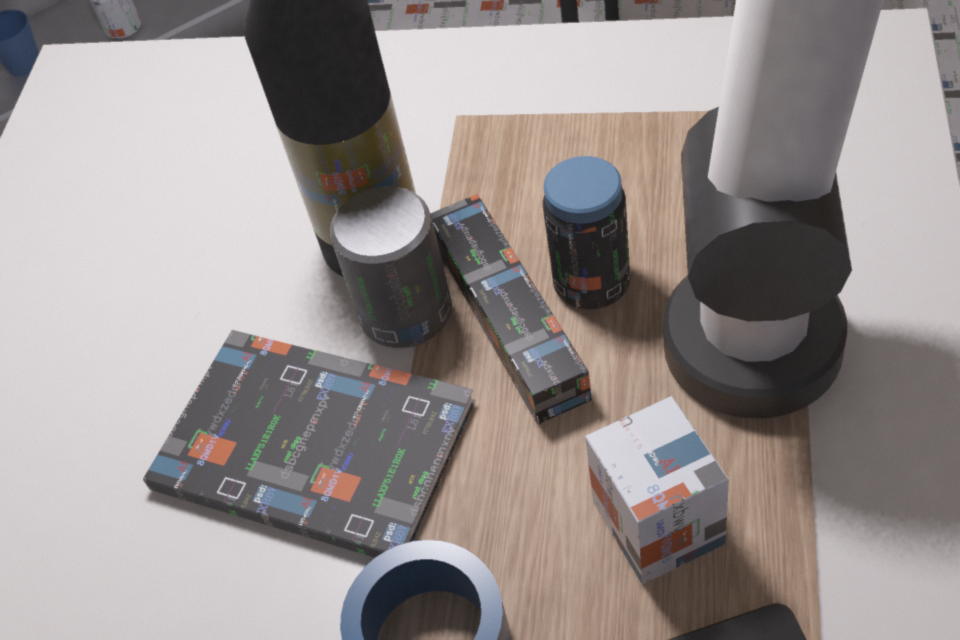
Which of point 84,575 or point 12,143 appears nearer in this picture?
point 84,575

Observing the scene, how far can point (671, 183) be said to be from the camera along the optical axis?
1.021m

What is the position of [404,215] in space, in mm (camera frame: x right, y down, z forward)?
(-54, -75, 887)

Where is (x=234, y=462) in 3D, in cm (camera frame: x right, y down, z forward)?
(-17.7, 10.3, 89.2)

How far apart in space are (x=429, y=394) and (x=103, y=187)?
0.404m

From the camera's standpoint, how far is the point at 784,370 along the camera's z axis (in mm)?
854

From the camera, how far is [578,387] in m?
0.881

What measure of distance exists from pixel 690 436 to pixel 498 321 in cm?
19.4

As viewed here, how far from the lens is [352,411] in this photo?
0.906 metres

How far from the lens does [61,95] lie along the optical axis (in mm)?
1198

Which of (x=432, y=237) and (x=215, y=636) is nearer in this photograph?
(x=215, y=636)

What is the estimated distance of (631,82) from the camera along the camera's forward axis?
1103 millimetres

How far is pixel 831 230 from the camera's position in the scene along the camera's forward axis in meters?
0.731

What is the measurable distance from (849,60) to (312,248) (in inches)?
20.19

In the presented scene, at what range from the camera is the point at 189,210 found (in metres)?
1.079

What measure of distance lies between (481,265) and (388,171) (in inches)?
3.94

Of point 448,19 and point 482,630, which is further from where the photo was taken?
point 448,19

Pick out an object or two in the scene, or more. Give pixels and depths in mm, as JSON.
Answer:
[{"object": "can", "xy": [392, 266], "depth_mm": 873}, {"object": "jar", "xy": [587, 232], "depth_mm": 875}]
